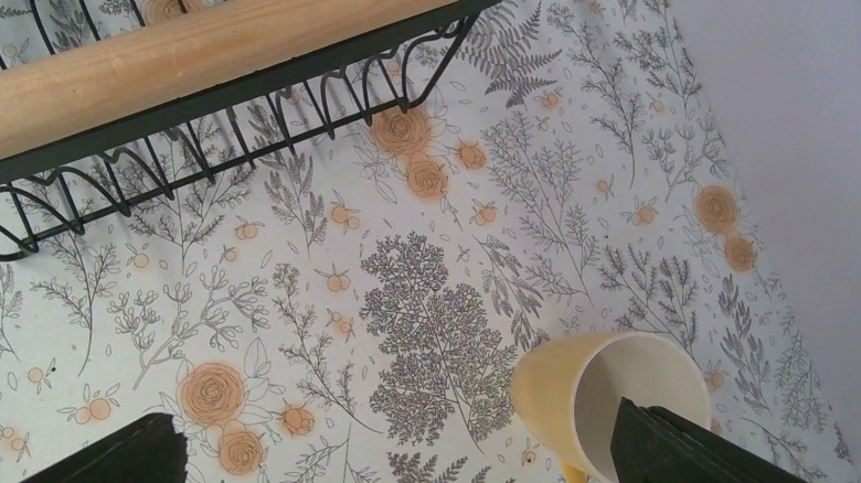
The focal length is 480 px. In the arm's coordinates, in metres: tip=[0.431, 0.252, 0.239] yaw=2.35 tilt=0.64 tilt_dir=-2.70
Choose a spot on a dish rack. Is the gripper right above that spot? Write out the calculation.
Dish rack: pixel (16, 195)
Going straight down, the gripper lands at: (332, 372)
Gap right in the image ≈ -0.184 m
Gap up in the image ≈ 0.103 m
Image right, in the arm's axes = (cos(yaw), sin(yaw)) = (cos(2.35), sin(2.35)) = (-0.703, 0.711)
Image up, in the arm's axes = (-sin(yaw), cos(yaw)) = (-0.711, -0.703)
Move = gap right · image right + gap up · image up = -0.184 · (-0.703, 0.711) + 0.103 · (-0.711, -0.703) = (0.056, -0.203) m
Target = tip + move = (0.431, 0.252) + (0.056, -0.203) = (0.487, 0.049) m
Distance to move = √(0.056² + (-0.203)²) = 0.211 m
Lined up (within 0.02 m)? 0.211 ≥ 0.02, so no
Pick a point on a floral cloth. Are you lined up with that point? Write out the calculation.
Floral cloth: pixel (310, 306)
Going straight down, the gripper lands at: (332, 372)
Gap right in the image ≈ -0.014 m
Gap up in the image ≈ 0.044 m
Image right, in the arm's axes = (cos(yaw), sin(yaw)) = (cos(2.35), sin(2.35)) = (-0.703, 0.711)
Image up, in the arm's axes = (-sin(yaw), cos(yaw)) = (-0.711, -0.703)
Move = gap right · image right + gap up · image up = -0.014 · (-0.703, 0.711) + 0.044 · (-0.711, -0.703) = (-0.021, -0.041) m
Target = tip + move = (0.431, 0.252) + (-0.021, -0.041) = (0.410, 0.211) m
Distance to move = √((-0.021)² + (-0.041)²) = 0.046 m
Lined up (within 0.02 m)? 0.046 ≥ 0.02, so no
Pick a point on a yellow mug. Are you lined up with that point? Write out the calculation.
Yellow mug: pixel (601, 374)
Going straight down, the gripper lands at: (332, 372)
Gap right in the image ≈ 0.169 m
Gap up in the image ≈ -0.001 m
Image right, in the arm's axes = (cos(yaw), sin(yaw)) = (cos(2.35), sin(2.35)) = (-0.703, 0.711)
Image up, in the arm's axes = (-sin(yaw), cos(yaw)) = (-0.711, -0.703)
Move = gap right · image right + gap up · image up = 0.169 · (-0.703, 0.711) + (-0.001) · (-0.711, -0.703) = (-0.118, 0.121) m
Target = tip + move = (0.431, 0.252) + (-0.118, 0.121) = (0.313, 0.373) m
Distance to move = √((-0.118)² + 0.121²) = 0.169 m
Lined up (within 0.02 m)? 0.169 ≥ 0.02, so no
